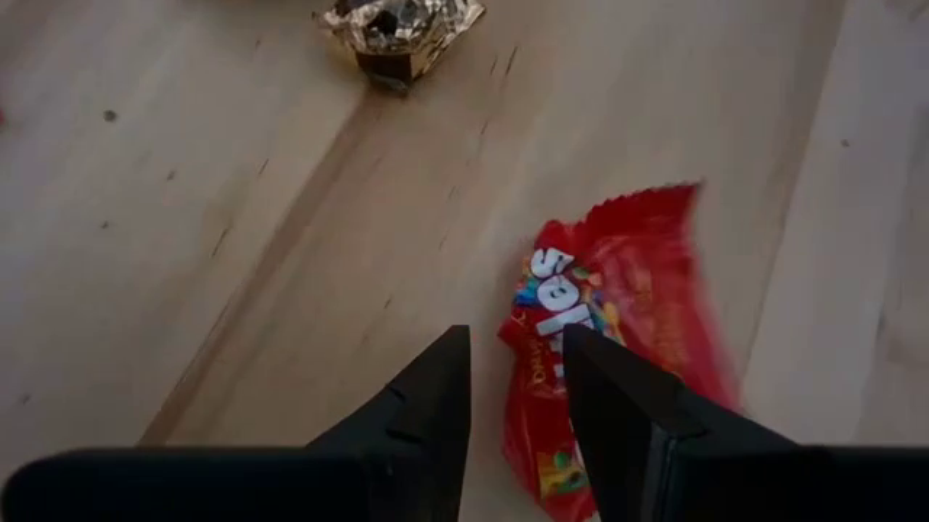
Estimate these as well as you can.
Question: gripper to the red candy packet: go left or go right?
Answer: right

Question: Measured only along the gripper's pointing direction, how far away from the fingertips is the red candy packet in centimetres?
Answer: 1.2

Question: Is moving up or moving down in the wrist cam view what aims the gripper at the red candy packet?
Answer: up

